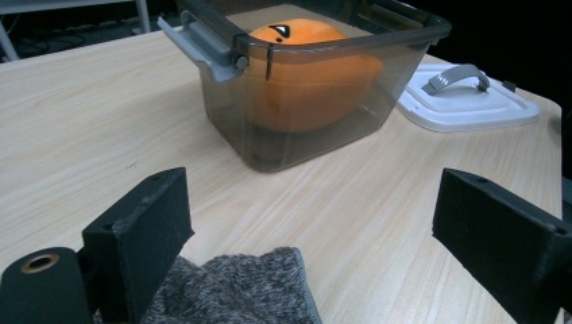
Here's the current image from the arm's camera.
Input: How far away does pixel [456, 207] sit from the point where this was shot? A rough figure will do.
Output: approx. 8 cm
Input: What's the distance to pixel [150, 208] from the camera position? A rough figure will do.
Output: approx. 7 cm
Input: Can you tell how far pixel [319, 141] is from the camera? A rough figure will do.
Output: approx. 29 cm
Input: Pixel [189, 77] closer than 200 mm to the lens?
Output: no
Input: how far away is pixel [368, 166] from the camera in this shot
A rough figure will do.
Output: approx. 31 cm
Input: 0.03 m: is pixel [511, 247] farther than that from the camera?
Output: yes
